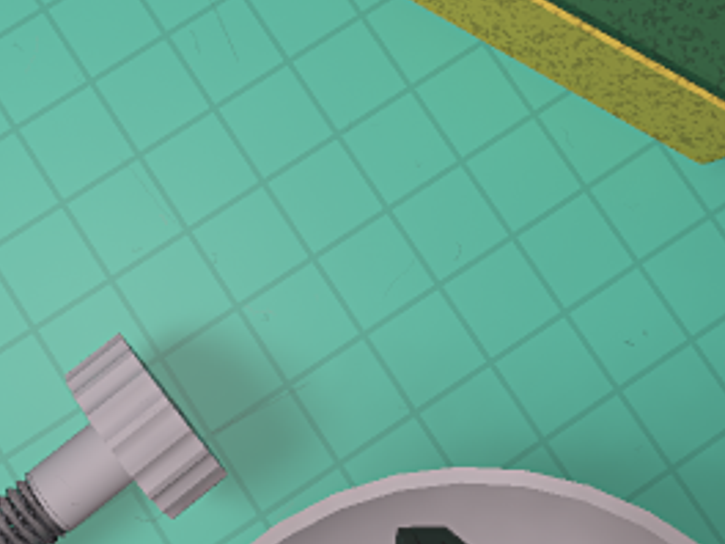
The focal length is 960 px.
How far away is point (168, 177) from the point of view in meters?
0.227

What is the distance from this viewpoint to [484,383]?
24.0 cm

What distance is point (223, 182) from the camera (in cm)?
23.0

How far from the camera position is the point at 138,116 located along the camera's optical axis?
22.6 centimetres

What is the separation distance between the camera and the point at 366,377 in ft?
0.768

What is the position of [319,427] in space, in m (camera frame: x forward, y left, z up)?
(0.231, 0.010, -0.037)

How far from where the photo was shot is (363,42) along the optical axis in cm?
24.0

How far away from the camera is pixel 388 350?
0.773ft

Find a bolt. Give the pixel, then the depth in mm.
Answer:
(83, 473), 193 mm

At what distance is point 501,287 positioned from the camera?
0.243 meters

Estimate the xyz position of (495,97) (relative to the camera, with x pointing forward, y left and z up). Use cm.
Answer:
(24.6, -3.2, 4.3)
